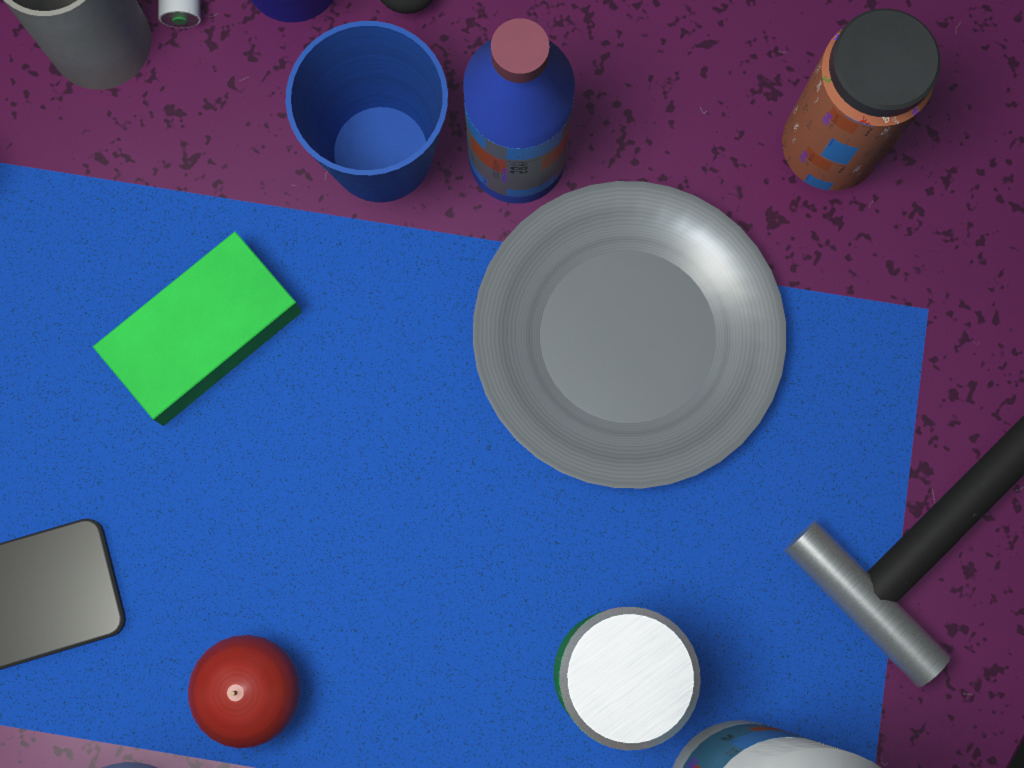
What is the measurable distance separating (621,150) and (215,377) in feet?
0.951

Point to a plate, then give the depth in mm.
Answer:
[629, 334], 917 mm

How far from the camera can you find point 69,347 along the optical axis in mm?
919

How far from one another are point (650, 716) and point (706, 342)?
0.248 m

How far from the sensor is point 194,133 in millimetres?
942

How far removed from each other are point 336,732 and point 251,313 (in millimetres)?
254

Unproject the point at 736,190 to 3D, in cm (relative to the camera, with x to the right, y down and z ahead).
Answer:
(14.1, -12.2, 93.8)

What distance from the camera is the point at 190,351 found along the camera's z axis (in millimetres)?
889

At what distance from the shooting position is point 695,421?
35.54 inches

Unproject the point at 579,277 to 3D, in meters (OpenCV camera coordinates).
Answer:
(0.042, -0.066, 0.923)

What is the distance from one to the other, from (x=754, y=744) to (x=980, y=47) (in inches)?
19.17

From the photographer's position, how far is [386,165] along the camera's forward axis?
935mm

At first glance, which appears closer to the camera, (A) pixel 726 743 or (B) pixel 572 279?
(A) pixel 726 743

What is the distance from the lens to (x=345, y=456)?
0.908 meters

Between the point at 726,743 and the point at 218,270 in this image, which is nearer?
the point at 726,743

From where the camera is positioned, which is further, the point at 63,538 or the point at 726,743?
the point at 63,538

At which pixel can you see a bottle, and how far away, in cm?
(518, 112), 79.8 cm

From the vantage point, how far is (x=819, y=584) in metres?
0.880

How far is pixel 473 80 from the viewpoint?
0.806 m
